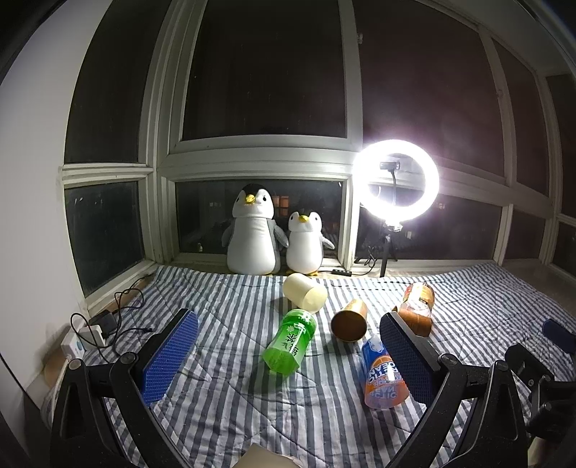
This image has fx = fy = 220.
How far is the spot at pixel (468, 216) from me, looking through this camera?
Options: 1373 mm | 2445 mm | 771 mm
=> 771 mm
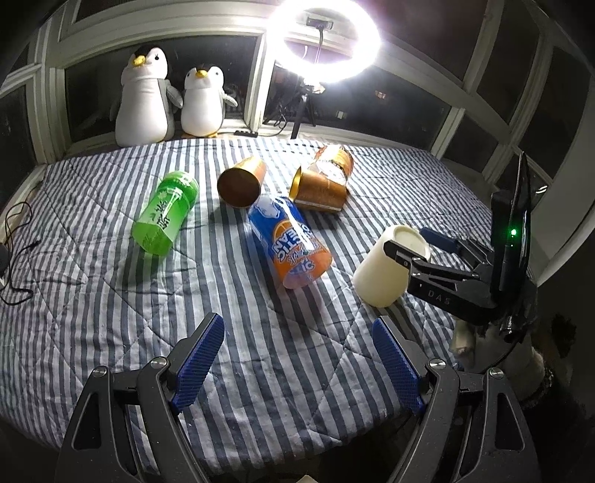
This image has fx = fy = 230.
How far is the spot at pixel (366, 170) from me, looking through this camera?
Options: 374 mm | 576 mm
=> 576 mm
